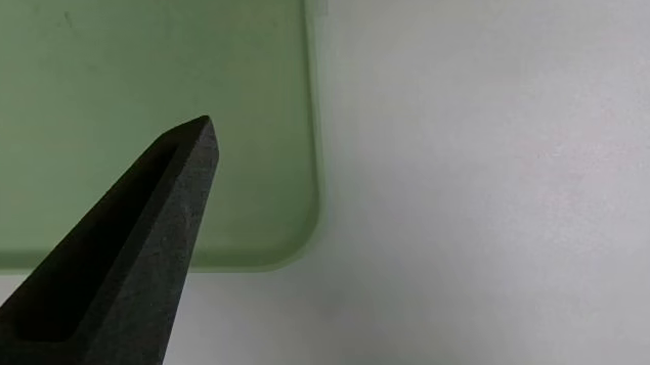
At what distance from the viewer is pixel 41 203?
33.0 cm

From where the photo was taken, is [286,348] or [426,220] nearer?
[426,220]

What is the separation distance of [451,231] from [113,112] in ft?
0.533

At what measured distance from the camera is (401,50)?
0.934 feet

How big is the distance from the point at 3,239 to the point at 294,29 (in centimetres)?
17.5

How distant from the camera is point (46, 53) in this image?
1.012 ft

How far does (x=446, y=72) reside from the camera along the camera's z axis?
28.4 centimetres

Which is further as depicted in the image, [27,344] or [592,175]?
[592,175]

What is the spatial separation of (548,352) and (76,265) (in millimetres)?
274

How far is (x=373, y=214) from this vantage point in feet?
1.010

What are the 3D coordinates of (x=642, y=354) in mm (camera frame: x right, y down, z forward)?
(154, 84, 307)

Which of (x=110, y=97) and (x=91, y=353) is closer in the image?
(x=91, y=353)

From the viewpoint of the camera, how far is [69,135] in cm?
31.8

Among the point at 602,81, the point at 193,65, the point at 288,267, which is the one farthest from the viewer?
the point at 288,267

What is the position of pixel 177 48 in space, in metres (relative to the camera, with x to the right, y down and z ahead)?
(-0.063, -0.059, 0.299)

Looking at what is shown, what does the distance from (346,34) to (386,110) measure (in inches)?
1.47

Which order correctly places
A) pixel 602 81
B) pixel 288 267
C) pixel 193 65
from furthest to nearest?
pixel 288 267
pixel 193 65
pixel 602 81

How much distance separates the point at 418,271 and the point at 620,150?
4.26 inches

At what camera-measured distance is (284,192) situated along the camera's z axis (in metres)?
0.310

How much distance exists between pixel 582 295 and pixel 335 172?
0.429 feet

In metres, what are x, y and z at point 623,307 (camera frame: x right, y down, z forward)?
(0.142, 0.060, 0.302)

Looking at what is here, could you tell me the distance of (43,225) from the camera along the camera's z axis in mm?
334

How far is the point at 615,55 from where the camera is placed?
0.887ft
